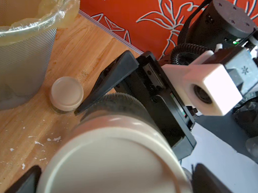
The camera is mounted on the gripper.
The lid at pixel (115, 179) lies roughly 0.013 meters from the fingertips.
